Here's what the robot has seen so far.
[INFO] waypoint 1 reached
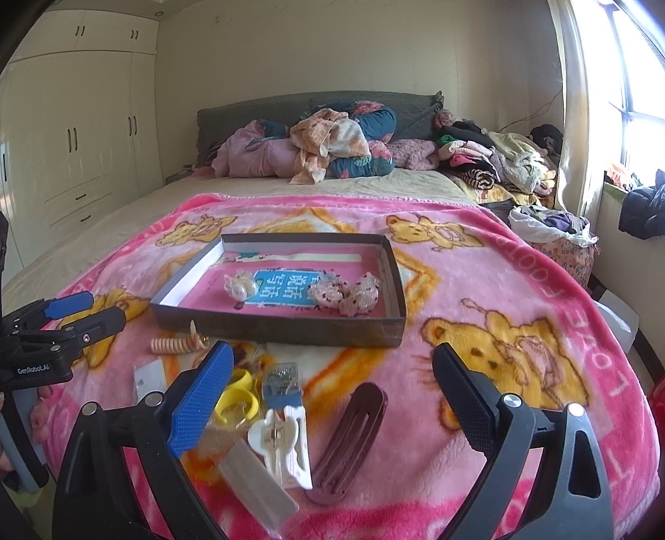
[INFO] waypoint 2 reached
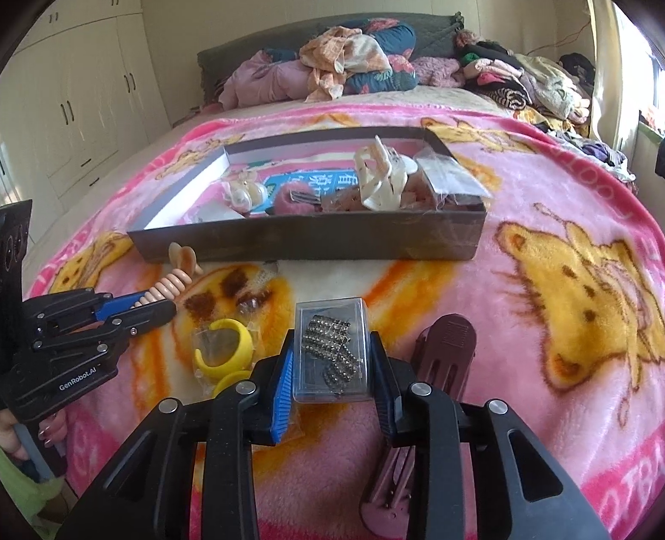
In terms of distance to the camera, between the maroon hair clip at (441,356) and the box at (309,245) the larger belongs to the box.
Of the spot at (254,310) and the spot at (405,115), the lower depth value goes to the spot at (254,310).
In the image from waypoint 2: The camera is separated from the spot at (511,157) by 30.2 cm.
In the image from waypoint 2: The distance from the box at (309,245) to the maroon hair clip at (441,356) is 11.0 cm.
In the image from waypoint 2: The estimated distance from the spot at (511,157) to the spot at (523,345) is 33.0 cm.
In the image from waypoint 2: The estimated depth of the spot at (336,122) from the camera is 48.6 cm.
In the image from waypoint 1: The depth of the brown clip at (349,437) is 17.2 cm.
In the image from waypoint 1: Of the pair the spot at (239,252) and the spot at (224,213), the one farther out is the spot at (224,213).
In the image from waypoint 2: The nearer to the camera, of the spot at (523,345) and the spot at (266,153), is the spot at (523,345).
